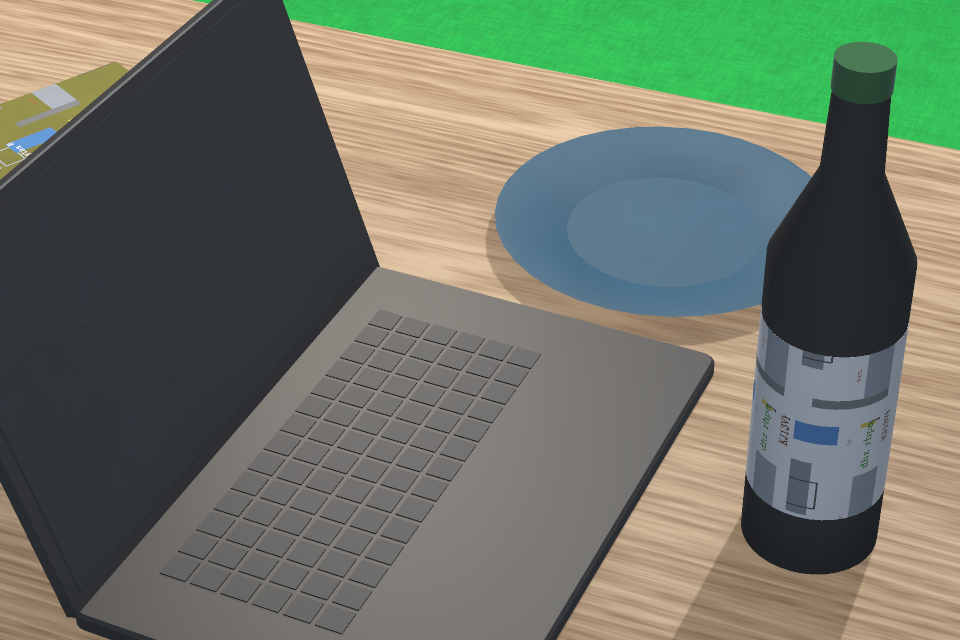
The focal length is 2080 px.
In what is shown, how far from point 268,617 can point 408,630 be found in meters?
0.075

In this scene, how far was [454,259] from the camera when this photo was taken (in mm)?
1380

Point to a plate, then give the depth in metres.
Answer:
(649, 219), 1.410 metres

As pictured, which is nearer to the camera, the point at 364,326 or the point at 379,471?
the point at 379,471

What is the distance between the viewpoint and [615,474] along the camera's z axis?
118.6cm

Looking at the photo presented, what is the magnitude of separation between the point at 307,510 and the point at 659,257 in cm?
33.6

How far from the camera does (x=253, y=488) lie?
1.177 m

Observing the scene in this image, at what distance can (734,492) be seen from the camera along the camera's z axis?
1.192m

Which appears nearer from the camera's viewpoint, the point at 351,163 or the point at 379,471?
the point at 379,471

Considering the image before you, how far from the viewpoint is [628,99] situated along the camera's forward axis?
1546 millimetres

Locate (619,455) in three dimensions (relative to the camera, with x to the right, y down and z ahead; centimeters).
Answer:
(8.1, 7.8, 120.0)

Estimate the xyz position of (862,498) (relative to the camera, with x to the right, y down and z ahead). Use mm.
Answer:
(205, 95, 1111)

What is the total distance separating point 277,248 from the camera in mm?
1257

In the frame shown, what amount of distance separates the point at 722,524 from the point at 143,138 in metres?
0.389

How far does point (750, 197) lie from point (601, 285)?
0.153 meters

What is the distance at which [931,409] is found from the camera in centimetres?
125.1

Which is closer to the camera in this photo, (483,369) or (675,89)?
(483,369)

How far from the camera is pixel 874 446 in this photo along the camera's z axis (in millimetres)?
1092
